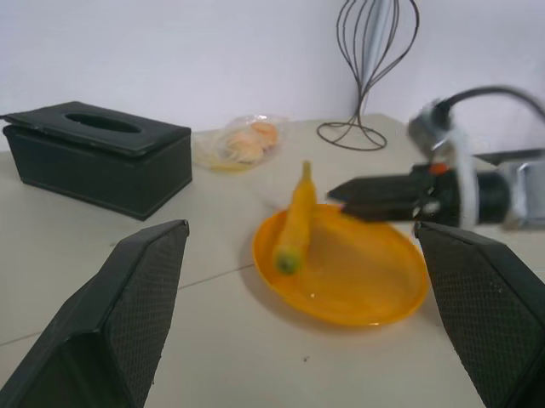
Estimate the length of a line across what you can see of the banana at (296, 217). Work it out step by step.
True span ≈ 3.0 cm
Endpoints: (287, 215), (311, 222)
Span in pixels = sqrt((311 - 287)^2 + (222 - 215)^2) = 25 px
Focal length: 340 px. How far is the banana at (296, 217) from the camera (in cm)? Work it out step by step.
Distance from the camera = focal length * true span / span in pixels = 340 * 3.0 / 25 = 40.8 cm
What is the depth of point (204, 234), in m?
0.422
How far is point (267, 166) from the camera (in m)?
0.611
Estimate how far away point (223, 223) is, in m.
0.445
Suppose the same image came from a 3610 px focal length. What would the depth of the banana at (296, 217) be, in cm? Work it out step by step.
Distance from the camera = focal length * true span / span in pixels = 3610 * 3.0 / 25 = 433.2 cm
